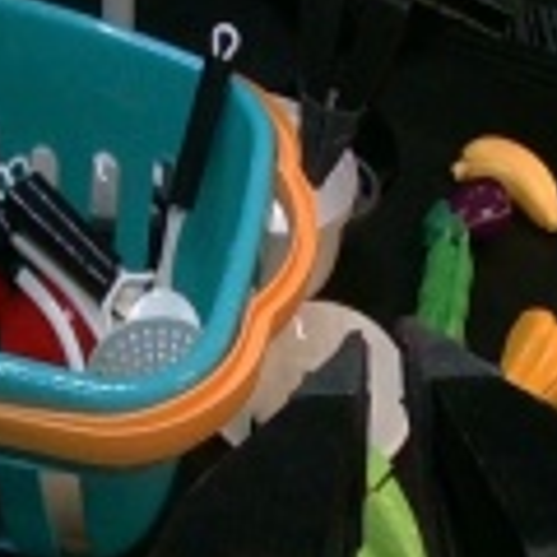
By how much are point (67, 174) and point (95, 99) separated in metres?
0.038

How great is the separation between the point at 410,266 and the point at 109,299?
23.1cm

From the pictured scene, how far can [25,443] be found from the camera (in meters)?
0.248

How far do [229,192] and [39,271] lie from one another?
102 millimetres

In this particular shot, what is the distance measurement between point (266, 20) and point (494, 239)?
325 millimetres

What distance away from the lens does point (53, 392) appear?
0.246m

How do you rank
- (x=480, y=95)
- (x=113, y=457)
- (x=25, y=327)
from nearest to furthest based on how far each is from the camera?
(x=113, y=457), (x=25, y=327), (x=480, y=95)

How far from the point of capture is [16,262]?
0.386 m

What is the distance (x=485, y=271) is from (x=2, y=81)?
33.2 cm

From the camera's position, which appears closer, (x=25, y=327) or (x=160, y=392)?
(x=160, y=392)

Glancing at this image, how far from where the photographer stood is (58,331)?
371mm

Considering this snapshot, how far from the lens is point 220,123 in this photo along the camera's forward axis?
0.372 m

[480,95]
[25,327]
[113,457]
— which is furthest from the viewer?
[480,95]

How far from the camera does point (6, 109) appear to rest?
41.4cm

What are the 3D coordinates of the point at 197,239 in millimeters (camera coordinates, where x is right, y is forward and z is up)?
(-40, 376, 15)

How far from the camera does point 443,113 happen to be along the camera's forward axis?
2.156 ft

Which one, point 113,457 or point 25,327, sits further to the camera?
point 25,327

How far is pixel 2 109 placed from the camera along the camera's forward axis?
414 millimetres

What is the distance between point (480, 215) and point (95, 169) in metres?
0.276

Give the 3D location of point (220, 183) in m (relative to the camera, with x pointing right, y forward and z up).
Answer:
(-0.028, 0.370, 0.036)

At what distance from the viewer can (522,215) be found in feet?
1.892

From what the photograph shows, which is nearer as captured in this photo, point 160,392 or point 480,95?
point 160,392

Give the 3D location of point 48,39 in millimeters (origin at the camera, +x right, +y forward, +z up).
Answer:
(-120, 399, 95)
